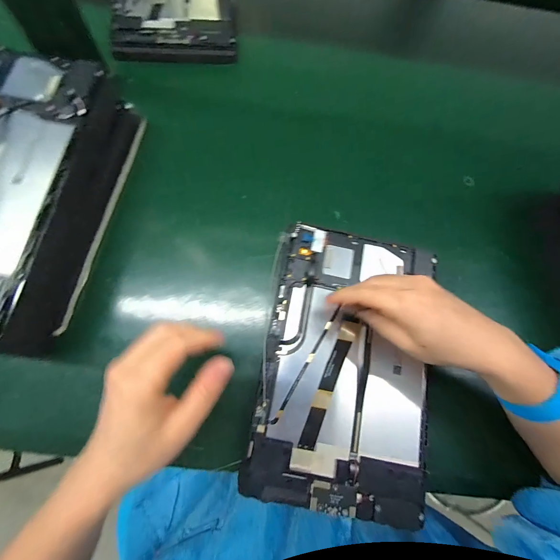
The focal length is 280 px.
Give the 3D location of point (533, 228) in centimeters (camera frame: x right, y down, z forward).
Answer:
(29.8, -6.0, 33.1)

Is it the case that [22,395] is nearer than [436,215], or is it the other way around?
[22,395]

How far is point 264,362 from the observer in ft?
0.810

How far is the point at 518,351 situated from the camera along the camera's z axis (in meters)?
0.185

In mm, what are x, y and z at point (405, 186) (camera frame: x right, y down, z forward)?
(238, -177, 532)

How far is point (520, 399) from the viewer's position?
0.606 feet

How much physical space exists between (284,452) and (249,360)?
0.079 m

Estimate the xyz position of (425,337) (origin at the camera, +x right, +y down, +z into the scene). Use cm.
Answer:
(9.4, 3.7, 18.1)

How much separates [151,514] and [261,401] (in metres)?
0.246

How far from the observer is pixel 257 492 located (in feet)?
0.722

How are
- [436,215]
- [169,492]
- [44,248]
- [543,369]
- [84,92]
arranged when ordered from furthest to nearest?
[436,215] → [169,492] → [84,92] → [44,248] → [543,369]

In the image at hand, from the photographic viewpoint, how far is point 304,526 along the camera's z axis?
242 mm

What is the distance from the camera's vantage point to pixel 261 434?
0.759 feet

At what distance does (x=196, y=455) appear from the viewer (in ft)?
0.776

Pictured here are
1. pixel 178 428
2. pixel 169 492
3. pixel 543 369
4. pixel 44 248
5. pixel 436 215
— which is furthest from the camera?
pixel 436 215

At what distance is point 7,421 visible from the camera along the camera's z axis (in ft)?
0.785

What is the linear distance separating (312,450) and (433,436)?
0.363ft

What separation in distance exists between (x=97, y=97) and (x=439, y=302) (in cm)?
32.2

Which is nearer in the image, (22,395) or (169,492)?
(22,395)

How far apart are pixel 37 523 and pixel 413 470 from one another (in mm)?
264

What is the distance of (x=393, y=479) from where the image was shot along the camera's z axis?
23.3 cm

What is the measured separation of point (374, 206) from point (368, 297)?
445 millimetres

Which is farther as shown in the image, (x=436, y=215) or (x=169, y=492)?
(x=436, y=215)
